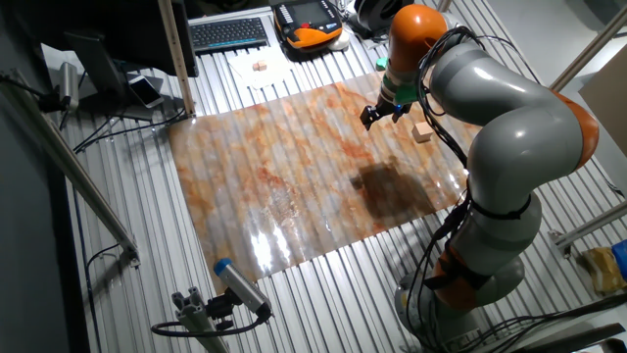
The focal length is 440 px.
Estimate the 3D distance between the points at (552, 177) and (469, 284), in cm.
30.5
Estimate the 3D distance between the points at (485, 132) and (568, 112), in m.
0.136
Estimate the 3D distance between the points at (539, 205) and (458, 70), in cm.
29.4
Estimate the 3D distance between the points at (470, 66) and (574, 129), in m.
0.220
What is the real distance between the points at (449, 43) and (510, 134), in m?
0.372
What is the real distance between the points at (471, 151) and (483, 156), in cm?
3.3
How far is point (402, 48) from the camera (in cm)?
99.4
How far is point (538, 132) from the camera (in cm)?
70.2
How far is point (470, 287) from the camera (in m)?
0.931
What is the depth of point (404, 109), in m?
1.313
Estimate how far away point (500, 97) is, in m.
0.811
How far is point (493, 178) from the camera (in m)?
0.728
